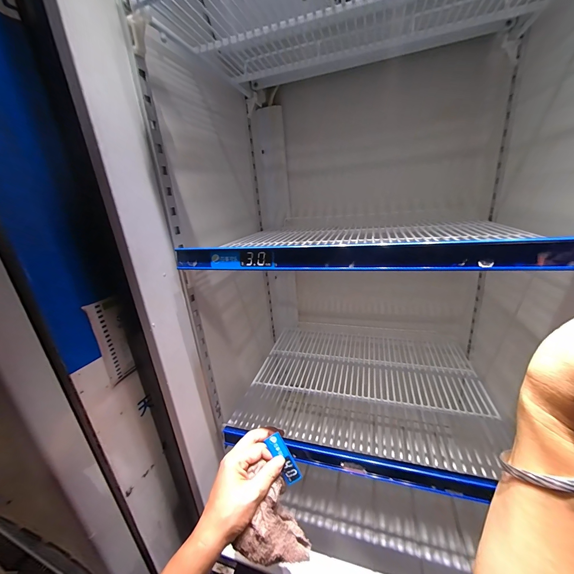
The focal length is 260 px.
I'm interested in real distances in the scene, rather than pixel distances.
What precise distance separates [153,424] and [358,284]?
52.2cm

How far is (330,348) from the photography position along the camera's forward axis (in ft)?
2.039

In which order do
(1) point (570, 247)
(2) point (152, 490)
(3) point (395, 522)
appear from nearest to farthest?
(1) point (570, 247)
(2) point (152, 490)
(3) point (395, 522)

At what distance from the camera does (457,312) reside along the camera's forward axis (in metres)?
0.591

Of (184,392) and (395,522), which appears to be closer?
(184,392)

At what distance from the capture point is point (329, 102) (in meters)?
0.545

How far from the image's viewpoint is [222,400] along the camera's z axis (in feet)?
1.473

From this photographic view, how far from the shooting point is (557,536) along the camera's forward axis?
0.177 meters

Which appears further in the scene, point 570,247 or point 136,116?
point 136,116

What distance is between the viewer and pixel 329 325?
0.705m

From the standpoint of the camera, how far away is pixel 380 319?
0.669 metres

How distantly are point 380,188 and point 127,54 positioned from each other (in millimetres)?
476

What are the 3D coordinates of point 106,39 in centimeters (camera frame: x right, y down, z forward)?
(-18.2, -24.9, 26.1)

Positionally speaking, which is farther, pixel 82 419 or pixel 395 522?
pixel 395 522

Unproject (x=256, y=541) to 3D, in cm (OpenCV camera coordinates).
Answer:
(-3.6, 30.5, 31.1)

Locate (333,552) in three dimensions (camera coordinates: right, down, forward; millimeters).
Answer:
(80, 461, 451)

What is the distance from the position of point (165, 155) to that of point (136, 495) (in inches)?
19.01

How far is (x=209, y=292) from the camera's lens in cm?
41.9

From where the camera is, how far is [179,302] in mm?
356

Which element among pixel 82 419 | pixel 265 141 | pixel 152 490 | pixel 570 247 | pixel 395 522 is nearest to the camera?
pixel 570 247

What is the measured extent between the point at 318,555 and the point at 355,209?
0.667 meters

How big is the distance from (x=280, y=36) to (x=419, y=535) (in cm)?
81.5

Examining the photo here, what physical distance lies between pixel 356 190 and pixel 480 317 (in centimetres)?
36.2
